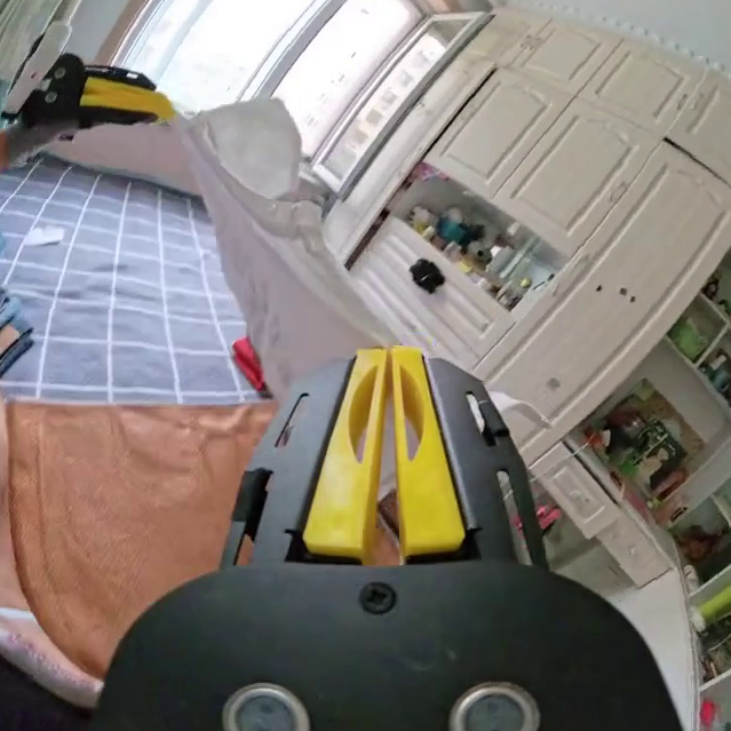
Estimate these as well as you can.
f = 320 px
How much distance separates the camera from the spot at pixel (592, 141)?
3.1 ft
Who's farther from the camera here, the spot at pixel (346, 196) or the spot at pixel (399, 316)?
the spot at pixel (346, 196)
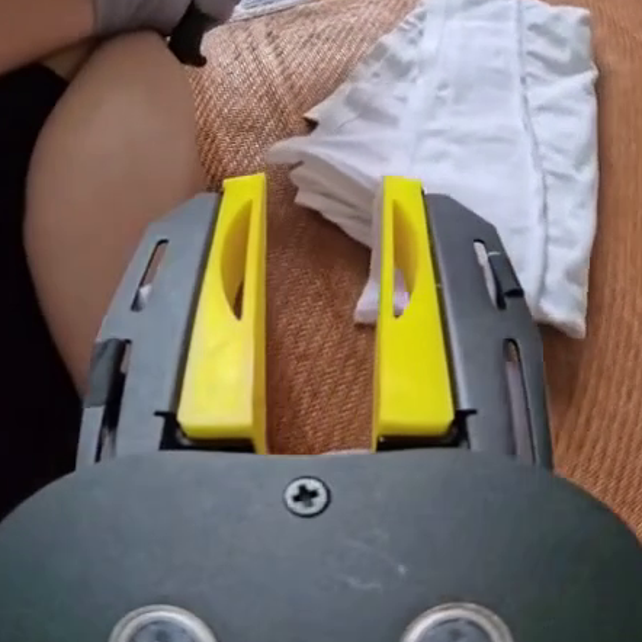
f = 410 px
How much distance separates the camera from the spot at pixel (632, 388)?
0.7 ft
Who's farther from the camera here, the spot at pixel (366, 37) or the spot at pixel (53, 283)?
the spot at pixel (366, 37)
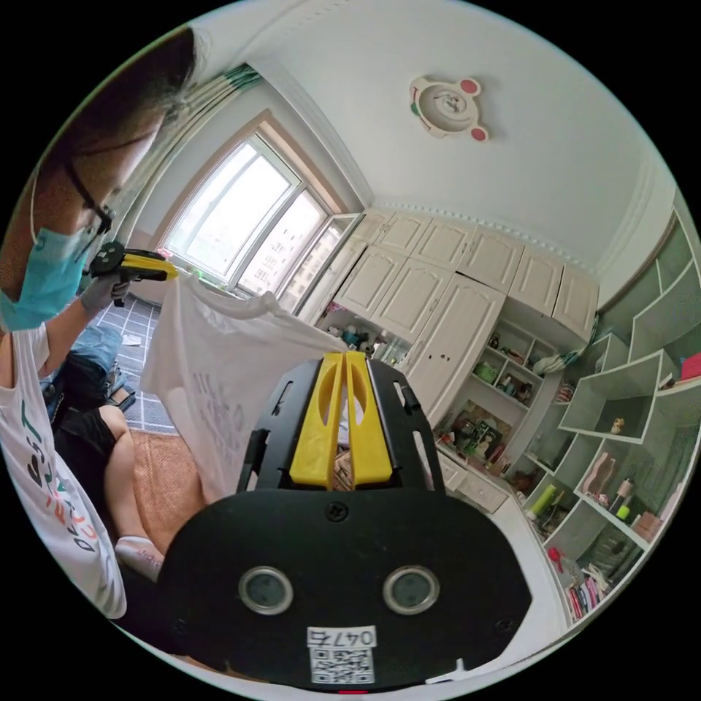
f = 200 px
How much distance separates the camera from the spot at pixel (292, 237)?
8.0 ft
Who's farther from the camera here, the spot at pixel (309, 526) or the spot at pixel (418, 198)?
the spot at pixel (418, 198)
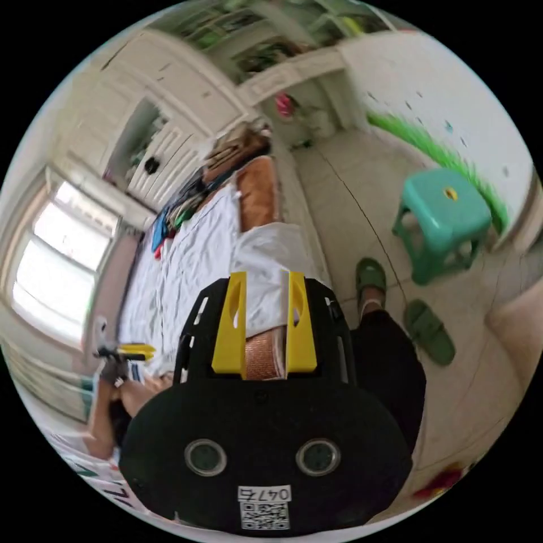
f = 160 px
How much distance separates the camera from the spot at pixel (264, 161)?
1.6 ft
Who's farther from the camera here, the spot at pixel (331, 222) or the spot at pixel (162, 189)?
the spot at pixel (162, 189)
